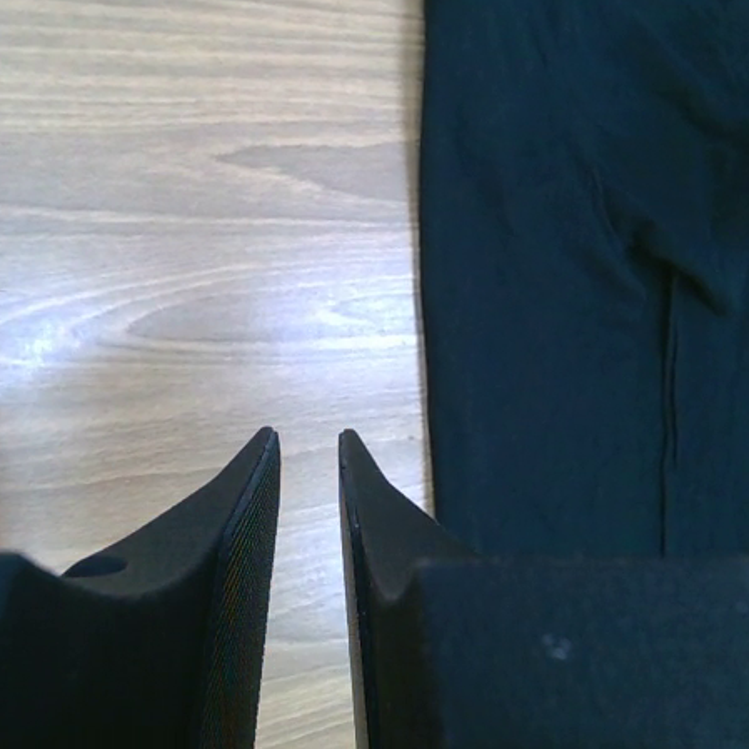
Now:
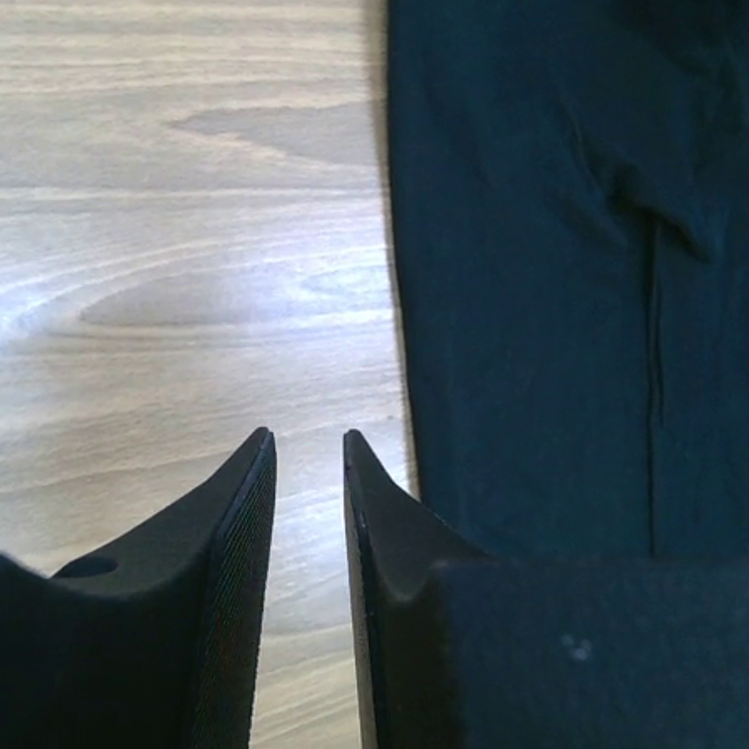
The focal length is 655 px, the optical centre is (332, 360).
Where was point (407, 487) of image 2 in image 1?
[422, 505]
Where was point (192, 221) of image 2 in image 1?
[234, 246]
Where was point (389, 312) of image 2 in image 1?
[413, 338]
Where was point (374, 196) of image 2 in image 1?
[403, 229]
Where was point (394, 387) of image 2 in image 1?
[415, 409]
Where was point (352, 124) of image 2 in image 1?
[386, 162]
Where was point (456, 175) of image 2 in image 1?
[481, 213]
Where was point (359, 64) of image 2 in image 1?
[393, 107]
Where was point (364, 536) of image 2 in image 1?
on the gripper
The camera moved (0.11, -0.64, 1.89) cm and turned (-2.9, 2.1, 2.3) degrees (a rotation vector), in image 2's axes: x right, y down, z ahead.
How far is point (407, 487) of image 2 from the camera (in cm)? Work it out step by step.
Same point in image 1: (422, 505)
Lens distortion: small
Without the rotation = (422, 505) rotated by (2.9, -2.1, -2.3) degrees = (402, 467)
Parallax in y = 467 - 487 = -20 px
Pixels from centre = 467 - 360 = 107 px
Depth = (focal length · move down - pixels from centre · move ahead) / parallax = (655 · (-0.64) - 107 · 1.89) / (-20) = (-419.2 - 202.23) / (-20) = -621.43 / (-20) = 31.1 cm
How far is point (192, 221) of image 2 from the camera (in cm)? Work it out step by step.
Same point in image 1: (234, 246)
Lens distortion: small
Without the rotation = (234, 246) rotated by (2.9, -2.1, -2.3) degrees = (203, 215)
Parallax in x = 203 - 192 = 11 px
Pixels from centre = 203 - 332 = -129 px
Depth = (focal length · move right - pixels from centre · move ahead) / parallax = (655 · 0.11 - (-129) · 1.89) / 11 = (72.05 - (-243.81)) / 11 = 315.86 / 11 = 28.7 cm
